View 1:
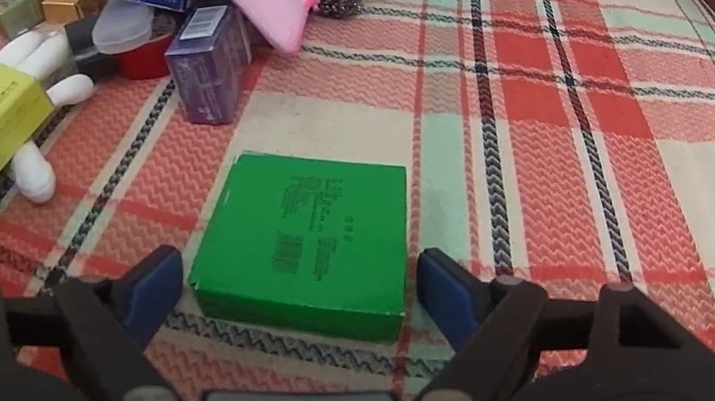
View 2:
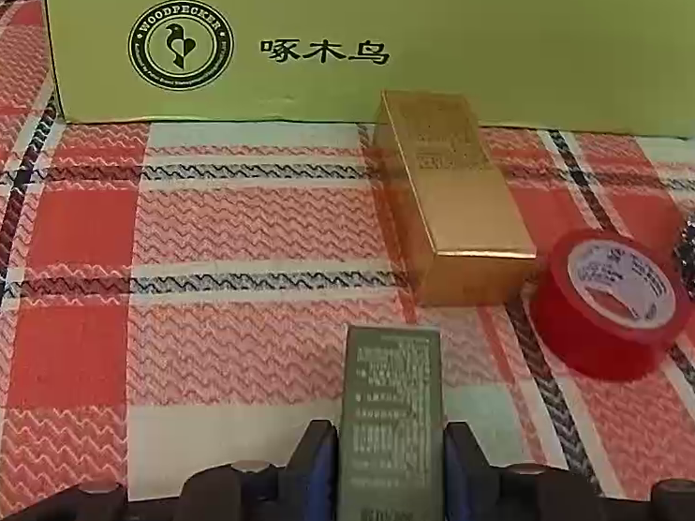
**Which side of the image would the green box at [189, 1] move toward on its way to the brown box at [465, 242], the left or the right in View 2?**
right

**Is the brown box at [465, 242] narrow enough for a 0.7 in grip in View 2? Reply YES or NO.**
NO

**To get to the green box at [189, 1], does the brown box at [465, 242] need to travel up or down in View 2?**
up

